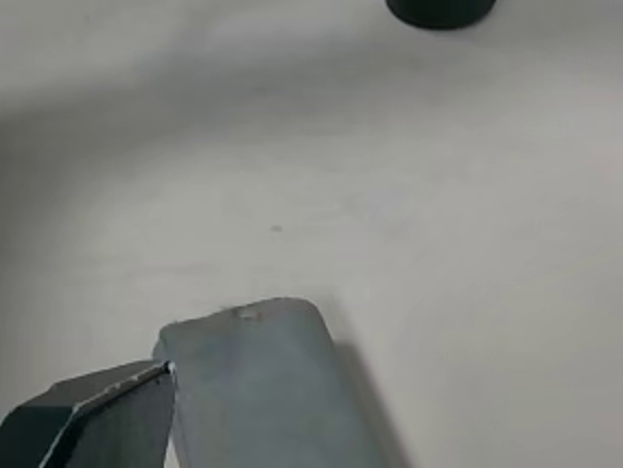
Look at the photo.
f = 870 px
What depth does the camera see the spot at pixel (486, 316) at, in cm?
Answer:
33 cm
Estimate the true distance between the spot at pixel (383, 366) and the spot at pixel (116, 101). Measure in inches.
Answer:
8 in
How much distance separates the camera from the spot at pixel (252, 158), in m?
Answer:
0.39 m
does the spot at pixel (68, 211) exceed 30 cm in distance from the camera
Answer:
Yep
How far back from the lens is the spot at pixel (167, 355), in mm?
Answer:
291 mm
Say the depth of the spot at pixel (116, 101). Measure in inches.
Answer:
17 in
